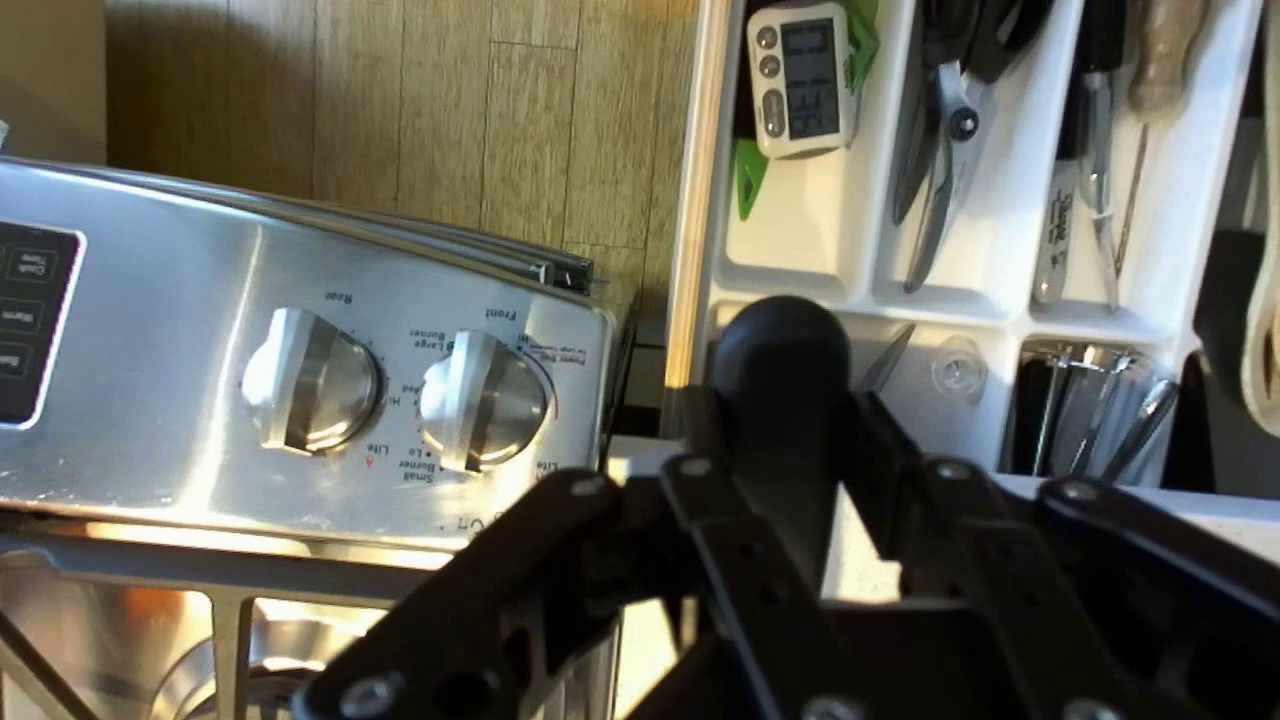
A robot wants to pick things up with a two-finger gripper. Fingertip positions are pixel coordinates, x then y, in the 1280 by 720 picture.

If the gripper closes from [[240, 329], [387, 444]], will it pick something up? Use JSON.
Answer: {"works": true}

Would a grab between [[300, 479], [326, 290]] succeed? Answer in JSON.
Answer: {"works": true}

